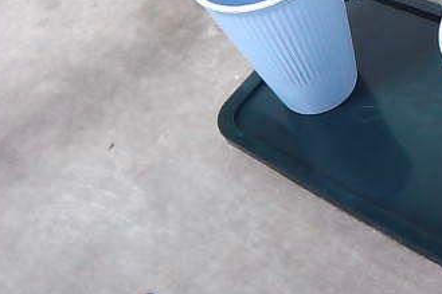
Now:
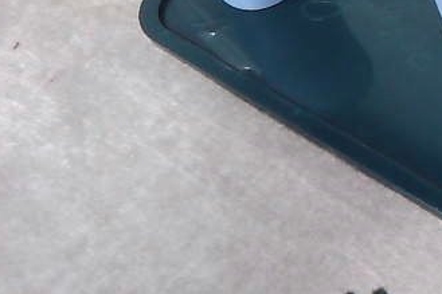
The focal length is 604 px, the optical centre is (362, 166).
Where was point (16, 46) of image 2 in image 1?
[111, 146]
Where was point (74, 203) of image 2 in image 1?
[157, 275]
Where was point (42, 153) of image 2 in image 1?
[130, 234]
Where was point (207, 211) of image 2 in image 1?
[271, 280]
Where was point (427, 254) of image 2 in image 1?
out of view
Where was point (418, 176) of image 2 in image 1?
out of view
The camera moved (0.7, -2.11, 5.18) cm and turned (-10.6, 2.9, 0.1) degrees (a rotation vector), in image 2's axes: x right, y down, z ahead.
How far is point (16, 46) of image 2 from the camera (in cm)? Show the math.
Match in image 1: (111, 146)
Lens distortion: small
With the camera's turn undone = (111, 146) rotated by (10.6, -2.9, -0.1) degrees = (68, 31)
Shift in x = 68 − 16 = 52 px
Pixels from centre = 68 − 362 = -294 px
Depth = (focal length × move right − pixels from centre × move ahead) ÷ shift = (604 × 0.7 − (-294) × 5.18) ÷ 52 = (422.8 − (-1522.92)) ÷ 52 = 1945.72 ÷ 52 = 37.4 cm
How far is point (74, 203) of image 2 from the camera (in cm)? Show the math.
Match in image 1: (157, 275)
Lens distortion: small
With the camera's turn undone = (157, 275) rotated by (10.6, -2.9, -0.1) degrees = (126, 163)
Shift in x = 126 − 74 = 52 px
Pixels from centre = 126 − 362 = -236 px
Depth = (focal length × move right − pixels from centre × move ahead) ÷ shift = (604 × 0.7 − (-236) × 5.18) ÷ 52 = (422.8 − (-1222.48)) ÷ 52 = 1645.28 ÷ 52 = 31.6 cm
